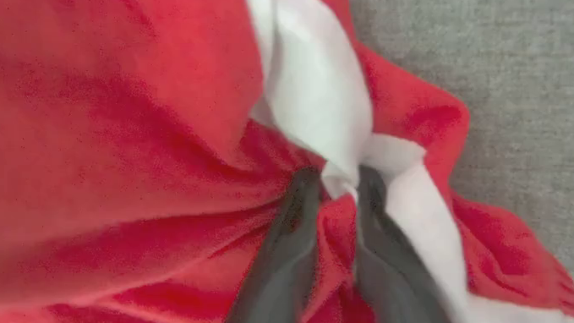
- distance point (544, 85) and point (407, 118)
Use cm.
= 3.6
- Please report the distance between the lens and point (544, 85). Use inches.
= 3.4
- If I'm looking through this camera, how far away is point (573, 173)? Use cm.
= 9.1
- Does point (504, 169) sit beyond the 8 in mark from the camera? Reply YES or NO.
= NO
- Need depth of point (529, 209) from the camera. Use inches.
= 3.8
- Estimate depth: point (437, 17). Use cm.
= 8.9
